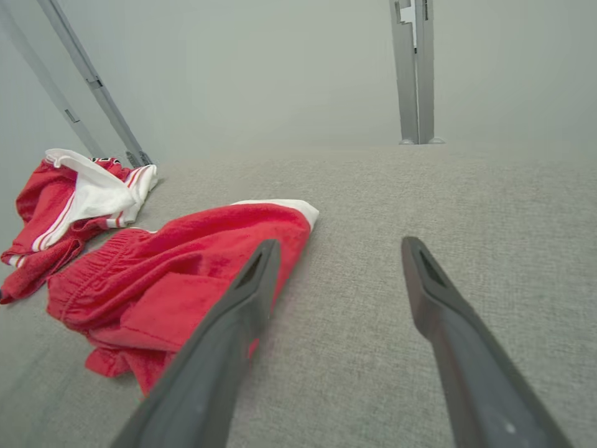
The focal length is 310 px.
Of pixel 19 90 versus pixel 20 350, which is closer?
pixel 20 350

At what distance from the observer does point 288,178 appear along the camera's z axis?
0.367 meters

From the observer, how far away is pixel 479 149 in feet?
1.050

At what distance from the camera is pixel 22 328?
0.979 feet

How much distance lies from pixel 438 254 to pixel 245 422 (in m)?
0.160

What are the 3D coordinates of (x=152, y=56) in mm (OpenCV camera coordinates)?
(-398, -459, 869)

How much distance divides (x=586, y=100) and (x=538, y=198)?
0.432 metres

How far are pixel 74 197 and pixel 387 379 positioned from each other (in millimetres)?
419

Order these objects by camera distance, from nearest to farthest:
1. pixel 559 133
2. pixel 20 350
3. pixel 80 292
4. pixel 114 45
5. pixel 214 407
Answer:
1. pixel 214 407
2. pixel 80 292
3. pixel 20 350
4. pixel 559 133
5. pixel 114 45

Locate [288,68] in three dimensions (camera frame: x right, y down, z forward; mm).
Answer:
(-21, -355, 701)

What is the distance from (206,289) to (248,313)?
0.111 m

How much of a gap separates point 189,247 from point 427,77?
57.5cm

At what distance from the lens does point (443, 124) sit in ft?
2.018

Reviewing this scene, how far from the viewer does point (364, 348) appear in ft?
0.573

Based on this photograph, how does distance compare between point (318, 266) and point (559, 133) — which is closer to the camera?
point (318, 266)

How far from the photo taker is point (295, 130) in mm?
801

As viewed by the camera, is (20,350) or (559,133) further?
(559,133)

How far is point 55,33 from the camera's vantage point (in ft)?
3.069

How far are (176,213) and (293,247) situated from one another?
20.4 centimetres

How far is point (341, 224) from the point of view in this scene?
267 millimetres

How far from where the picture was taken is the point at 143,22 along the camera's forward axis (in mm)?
811

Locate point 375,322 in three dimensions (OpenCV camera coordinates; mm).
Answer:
(48, 61, 184)

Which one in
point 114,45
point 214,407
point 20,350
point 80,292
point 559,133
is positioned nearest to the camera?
point 214,407
